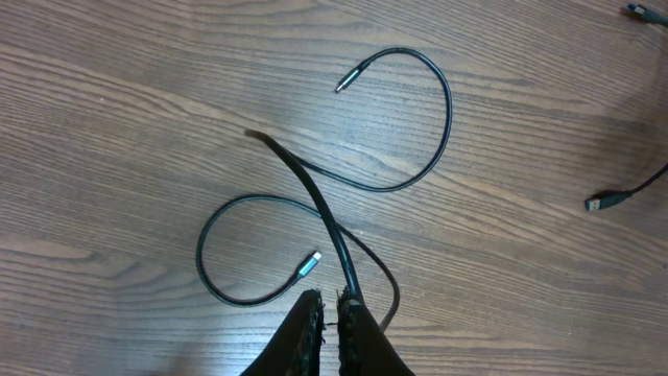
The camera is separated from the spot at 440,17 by 34.4 cm.
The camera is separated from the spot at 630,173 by 39.3 cm.
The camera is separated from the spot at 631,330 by 41.3 cm.
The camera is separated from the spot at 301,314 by 7.7 cm.
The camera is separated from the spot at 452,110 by 35.5 cm.
